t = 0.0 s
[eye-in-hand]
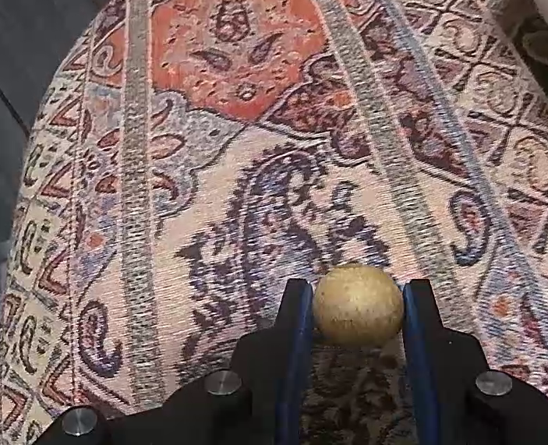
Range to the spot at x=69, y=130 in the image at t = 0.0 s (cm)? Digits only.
21.1
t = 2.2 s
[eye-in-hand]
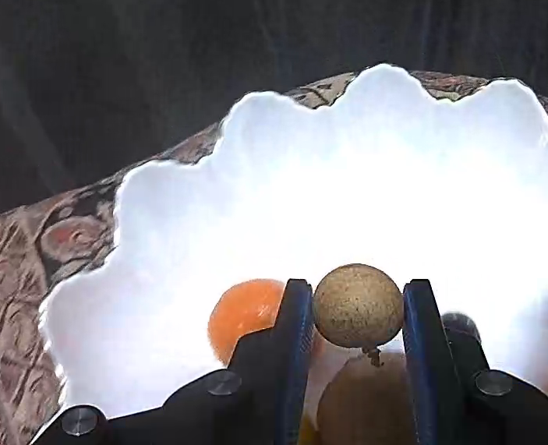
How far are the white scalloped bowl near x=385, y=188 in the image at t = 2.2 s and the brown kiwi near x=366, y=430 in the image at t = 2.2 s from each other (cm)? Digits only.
11.9
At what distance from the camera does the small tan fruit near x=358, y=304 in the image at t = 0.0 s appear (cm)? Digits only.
11.0
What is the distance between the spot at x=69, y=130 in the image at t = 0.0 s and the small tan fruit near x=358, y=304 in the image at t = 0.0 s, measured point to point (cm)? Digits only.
16.6
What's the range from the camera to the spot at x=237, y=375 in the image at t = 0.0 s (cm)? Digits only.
8.5
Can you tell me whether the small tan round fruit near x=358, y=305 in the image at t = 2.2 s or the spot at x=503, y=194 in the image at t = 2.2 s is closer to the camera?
small tan round fruit near x=358, y=305 in the image at t = 2.2 s
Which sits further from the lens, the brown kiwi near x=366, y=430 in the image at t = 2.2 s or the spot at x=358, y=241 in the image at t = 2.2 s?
spot at x=358, y=241 in the image at t = 2.2 s
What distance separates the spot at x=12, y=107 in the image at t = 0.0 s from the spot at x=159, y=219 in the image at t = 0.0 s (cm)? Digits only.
40.5
